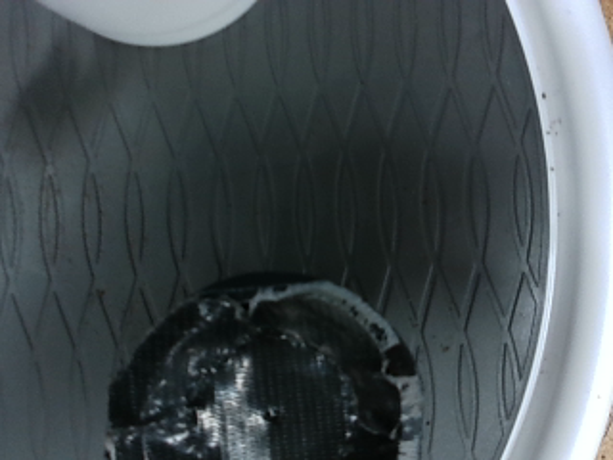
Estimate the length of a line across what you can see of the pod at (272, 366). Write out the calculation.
Actual span ≈ 4.8 cm
Edges: (127, 366), (414, 366)
Apparent span = 414 − 127 = 287 px
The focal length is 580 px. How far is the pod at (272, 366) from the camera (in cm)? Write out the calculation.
Depth = focal length × actual span / apparent span = 580 × 4.8 / 287 = 9.7 cm
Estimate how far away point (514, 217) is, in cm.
13.6
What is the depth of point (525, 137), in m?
0.14
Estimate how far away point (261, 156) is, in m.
0.14
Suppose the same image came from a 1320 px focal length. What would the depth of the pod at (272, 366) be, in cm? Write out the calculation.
Depth = focal length × actual span / apparent span = 1320 × 4.8 / 287 = 22.1 cm
